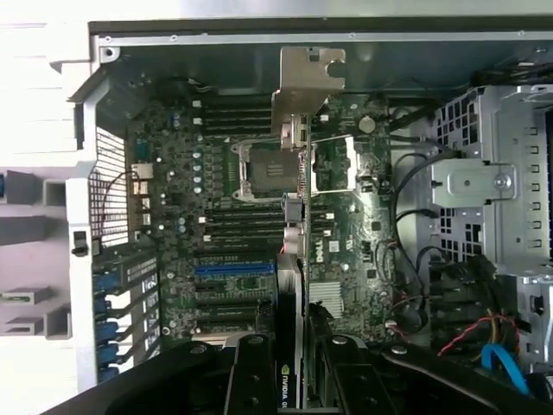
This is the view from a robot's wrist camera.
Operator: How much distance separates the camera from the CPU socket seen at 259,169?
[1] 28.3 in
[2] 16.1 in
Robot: [2] 16.1 in
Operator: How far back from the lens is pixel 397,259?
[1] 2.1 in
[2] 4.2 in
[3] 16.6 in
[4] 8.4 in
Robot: [3] 16.6 in
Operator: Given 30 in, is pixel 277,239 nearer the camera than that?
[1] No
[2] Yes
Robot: [2] Yes
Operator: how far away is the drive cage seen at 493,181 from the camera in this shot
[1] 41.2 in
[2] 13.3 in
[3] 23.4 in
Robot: [2] 13.3 in
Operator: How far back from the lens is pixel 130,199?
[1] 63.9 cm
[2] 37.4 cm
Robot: [2] 37.4 cm
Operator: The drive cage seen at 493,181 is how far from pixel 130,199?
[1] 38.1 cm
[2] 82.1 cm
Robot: [1] 38.1 cm
